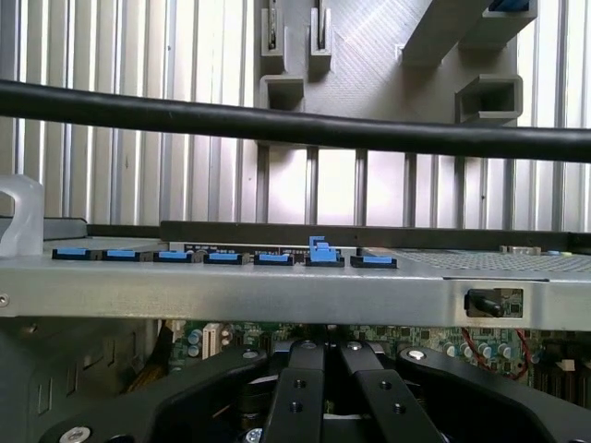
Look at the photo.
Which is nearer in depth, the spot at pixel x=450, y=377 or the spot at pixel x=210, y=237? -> In this photo, of the spot at pixel x=450, y=377 and the spot at pixel x=210, y=237, the one closer to the camera is the spot at pixel x=450, y=377.
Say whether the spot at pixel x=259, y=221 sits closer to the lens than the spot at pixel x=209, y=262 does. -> no
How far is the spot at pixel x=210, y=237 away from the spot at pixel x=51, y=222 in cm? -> Between the spot at pixel x=210, y=237 and the spot at pixel x=51, y=222, the distance is 10.6 cm.
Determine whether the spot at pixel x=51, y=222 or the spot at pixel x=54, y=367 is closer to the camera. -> Measured from the camera, the closer of the spot at pixel x=51, y=222 and the spot at pixel x=54, y=367 is the spot at pixel x=54, y=367.
